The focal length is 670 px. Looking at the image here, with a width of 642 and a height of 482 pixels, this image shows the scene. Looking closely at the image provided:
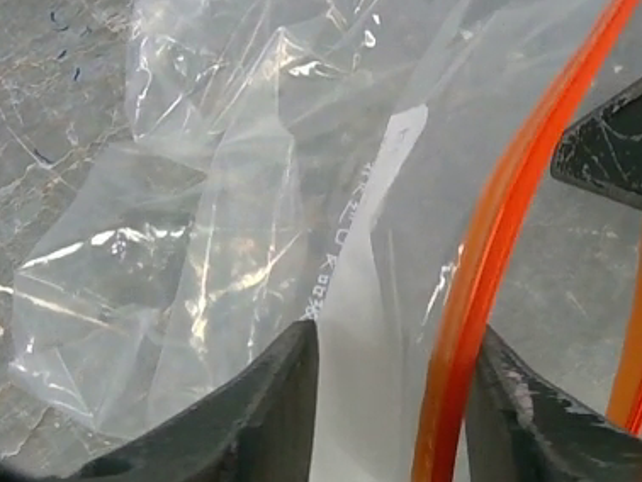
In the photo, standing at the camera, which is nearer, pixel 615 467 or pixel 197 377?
pixel 615 467

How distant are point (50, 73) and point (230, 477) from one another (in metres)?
0.297

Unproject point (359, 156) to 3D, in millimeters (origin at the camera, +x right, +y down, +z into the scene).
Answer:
(17, -37, 294)

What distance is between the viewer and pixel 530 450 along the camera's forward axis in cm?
7.8

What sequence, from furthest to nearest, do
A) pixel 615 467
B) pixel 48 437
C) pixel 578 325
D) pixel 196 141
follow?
pixel 196 141
pixel 48 437
pixel 578 325
pixel 615 467

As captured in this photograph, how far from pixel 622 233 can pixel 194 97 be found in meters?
0.200

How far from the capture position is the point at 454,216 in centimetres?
28.0

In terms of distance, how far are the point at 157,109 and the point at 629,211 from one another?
0.706ft

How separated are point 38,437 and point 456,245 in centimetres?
18.9

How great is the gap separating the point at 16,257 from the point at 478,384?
0.249 metres

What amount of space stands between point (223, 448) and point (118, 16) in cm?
29.4

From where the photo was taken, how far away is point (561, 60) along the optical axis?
0.291 m

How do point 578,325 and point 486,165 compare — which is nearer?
point 578,325

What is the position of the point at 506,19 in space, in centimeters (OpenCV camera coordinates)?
(8.6, -10.3, 30.0)

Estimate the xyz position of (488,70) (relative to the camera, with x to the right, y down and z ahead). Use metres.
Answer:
(0.076, -0.077, 0.295)

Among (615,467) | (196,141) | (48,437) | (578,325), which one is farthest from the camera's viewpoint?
(196,141)

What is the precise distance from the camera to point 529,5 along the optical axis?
30.0 cm

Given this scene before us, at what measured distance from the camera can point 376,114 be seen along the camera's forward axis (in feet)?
0.976

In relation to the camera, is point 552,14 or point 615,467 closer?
point 615,467

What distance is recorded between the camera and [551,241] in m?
0.271

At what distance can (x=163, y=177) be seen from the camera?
0.305 metres

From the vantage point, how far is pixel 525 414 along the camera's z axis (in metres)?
0.089

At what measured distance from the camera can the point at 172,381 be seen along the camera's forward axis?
281mm
